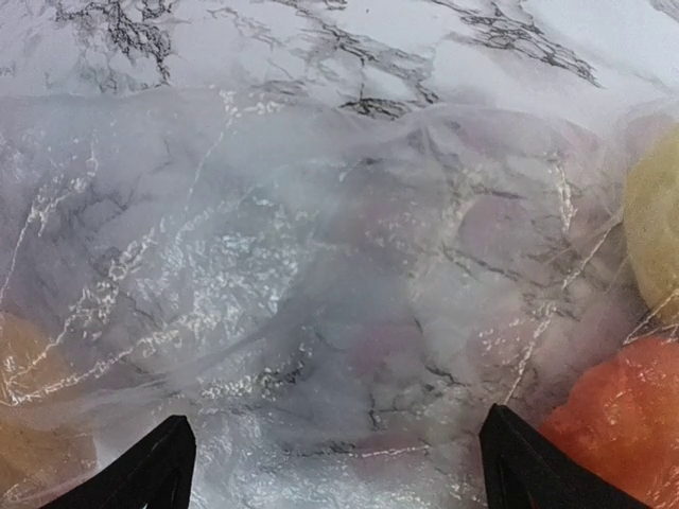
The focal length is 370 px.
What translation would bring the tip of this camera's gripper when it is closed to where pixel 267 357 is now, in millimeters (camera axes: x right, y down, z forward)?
(-25, -13, 32)

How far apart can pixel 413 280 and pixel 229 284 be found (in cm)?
6.6

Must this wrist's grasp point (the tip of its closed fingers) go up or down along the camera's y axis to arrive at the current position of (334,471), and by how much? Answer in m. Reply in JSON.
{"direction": "down", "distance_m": 0.029}

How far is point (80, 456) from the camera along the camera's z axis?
0.130 metres

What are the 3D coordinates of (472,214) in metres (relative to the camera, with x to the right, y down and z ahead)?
(0.050, -0.013, 0.123)

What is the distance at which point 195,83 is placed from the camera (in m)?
0.147

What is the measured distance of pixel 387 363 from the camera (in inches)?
4.74

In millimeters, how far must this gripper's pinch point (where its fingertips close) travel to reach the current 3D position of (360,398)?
27

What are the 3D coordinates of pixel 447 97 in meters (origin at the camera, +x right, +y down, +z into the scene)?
(0.045, -0.061, 0.130)

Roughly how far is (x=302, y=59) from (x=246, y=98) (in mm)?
29

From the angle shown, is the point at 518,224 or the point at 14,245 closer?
the point at 518,224

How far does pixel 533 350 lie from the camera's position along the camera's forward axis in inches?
4.47

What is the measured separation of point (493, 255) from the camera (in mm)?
120

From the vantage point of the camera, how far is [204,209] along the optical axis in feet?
0.450

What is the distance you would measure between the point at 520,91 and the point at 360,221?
87mm

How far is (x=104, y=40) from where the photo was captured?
0.164 meters

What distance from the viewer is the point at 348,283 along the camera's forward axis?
126 millimetres

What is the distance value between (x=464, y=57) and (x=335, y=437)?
157 mm

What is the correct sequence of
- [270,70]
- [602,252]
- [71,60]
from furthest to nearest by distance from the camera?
1. [71,60]
2. [270,70]
3. [602,252]

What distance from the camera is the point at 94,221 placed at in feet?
0.476

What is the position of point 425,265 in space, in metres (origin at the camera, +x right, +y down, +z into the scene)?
(0.032, 0.005, 0.123)

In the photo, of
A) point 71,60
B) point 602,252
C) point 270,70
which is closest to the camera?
point 602,252

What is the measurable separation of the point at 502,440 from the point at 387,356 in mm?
49

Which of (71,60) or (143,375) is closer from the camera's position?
(143,375)

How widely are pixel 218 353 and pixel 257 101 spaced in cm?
10.2

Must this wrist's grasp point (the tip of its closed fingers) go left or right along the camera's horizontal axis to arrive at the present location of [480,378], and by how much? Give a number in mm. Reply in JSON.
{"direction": "right", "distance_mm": 49}

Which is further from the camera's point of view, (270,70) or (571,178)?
(270,70)
